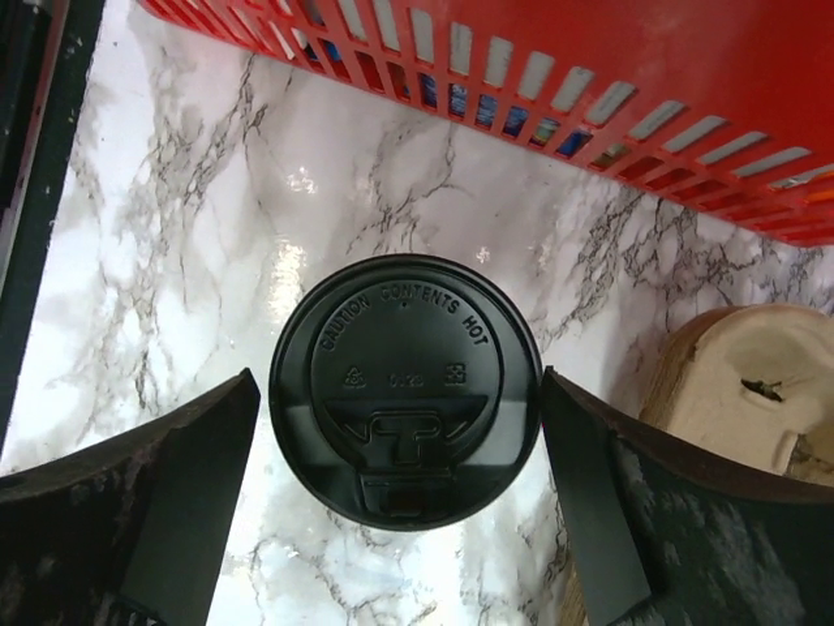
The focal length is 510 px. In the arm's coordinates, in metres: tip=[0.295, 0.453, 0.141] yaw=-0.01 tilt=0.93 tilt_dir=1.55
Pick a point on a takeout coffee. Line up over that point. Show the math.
Takeout coffee: pixel (405, 354)
Spot straight below the gripper: (399, 383)
Error right in the picture: about 0.003 m
Error up in the picture: about 0.009 m
Picture right, in the arm's axes = (cos(yaw), sin(yaw)) = (cos(-0.01), sin(-0.01)) = (1.000, -0.010)
Picture up, in the arm's axes = (-sin(yaw), cos(yaw)) = (0.010, 1.000)
Move = error right * picture right + error up * picture up = 0.003 * (1.000, -0.010) + 0.009 * (0.010, 1.000) = (0.003, 0.009) m
Goal = tip + move = (0.295, 0.453) + (0.003, 0.009) = (0.298, 0.462) m
Length of the move = sqrt(0.003^2 + 0.009^2) = 0.009 m
Lined up before moving (within 0.02 m)? 0.009 < 0.02, so yes
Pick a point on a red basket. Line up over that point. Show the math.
Red basket: pixel (678, 67)
Spot straight below the gripper: (399, 383)
Error right in the picture: about 0.082 m
Error up in the picture: about 0.090 m
Picture right, in the arm's axes = (cos(yaw), sin(yaw)) = (cos(-0.01), sin(-0.01)) = (1.000, -0.010)
Picture up, in the arm's axes = (-sin(yaw), cos(yaw)) = (0.010, 1.000)
Move = error right * picture right + error up * picture up = 0.082 * (1.000, -0.010) + 0.090 * (0.010, 1.000) = (0.083, 0.089) m
Goal = tip + move = (0.295, 0.453) + (0.083, 0.089) = (0.378, 0.542) m
Length of the move = sqrt(0.083^2 + 0.089^2) = 0.122 m
Lined up before moving (within 0.02 m)? 0.122 >= 0.02, so no
